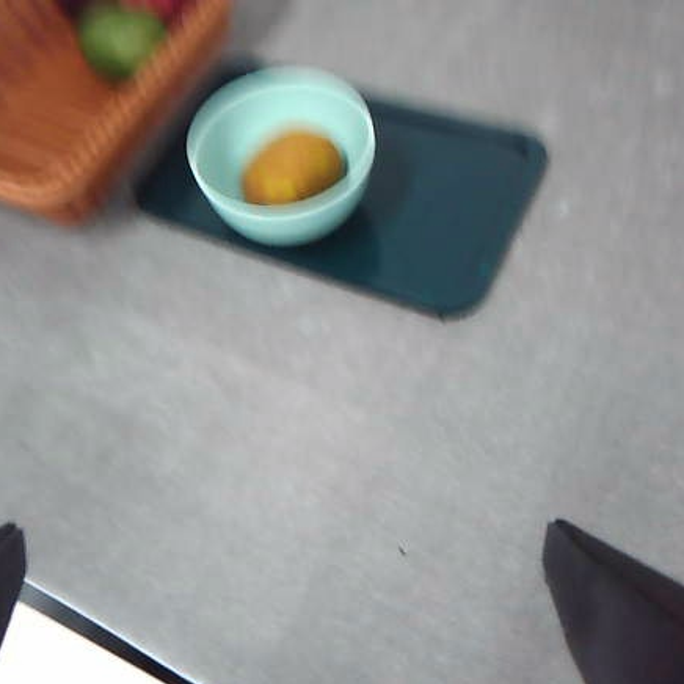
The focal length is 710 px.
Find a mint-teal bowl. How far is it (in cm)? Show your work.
Pixel: (273, 101)
Opposite edges: (187, 156), (374, 156)
Span in pixels = 374 - 187 = 187 px
Actual span ≈ 12.1 cm
Depth = focal length × actual span / span in pixels = 710 × 12.1 / 187 = 45.9 cm
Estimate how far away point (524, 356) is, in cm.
42.9
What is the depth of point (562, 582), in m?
0.115
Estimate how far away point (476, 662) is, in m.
0.351
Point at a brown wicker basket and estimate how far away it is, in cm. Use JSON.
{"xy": [5, 113], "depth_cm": 58.1}
